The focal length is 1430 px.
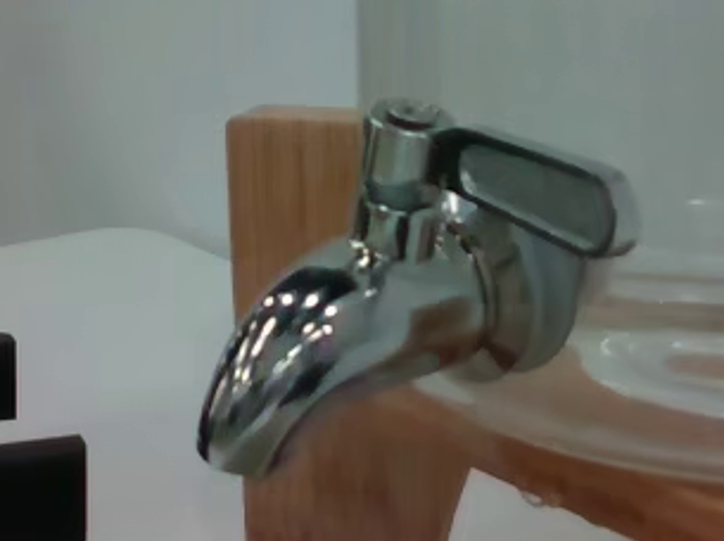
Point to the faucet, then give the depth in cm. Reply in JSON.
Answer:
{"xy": [388, 307], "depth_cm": 21.4}

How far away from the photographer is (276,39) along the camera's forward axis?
62.8cm

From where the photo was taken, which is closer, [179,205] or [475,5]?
[475,5]

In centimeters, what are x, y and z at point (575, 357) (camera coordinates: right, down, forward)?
(3.5, 1.4, 23.9)

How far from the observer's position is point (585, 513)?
242 millimetres

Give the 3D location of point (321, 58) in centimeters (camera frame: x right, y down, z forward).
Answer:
(-1.7, -9.1, 60.8)

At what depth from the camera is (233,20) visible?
648 millimetres

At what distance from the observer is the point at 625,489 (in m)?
0.23

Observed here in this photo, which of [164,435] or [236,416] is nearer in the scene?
[236,416]

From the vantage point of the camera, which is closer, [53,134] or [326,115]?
[326,115]

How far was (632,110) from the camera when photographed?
22.4 centimetres

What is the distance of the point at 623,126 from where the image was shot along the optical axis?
0.739ft

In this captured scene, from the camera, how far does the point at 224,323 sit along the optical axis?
23.83 inches

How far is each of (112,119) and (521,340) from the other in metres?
0.56

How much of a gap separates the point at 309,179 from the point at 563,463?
0.09 metres

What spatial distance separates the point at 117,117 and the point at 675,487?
0.56 metres

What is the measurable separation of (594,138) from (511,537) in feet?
0.73

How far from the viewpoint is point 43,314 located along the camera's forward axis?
0.61 m
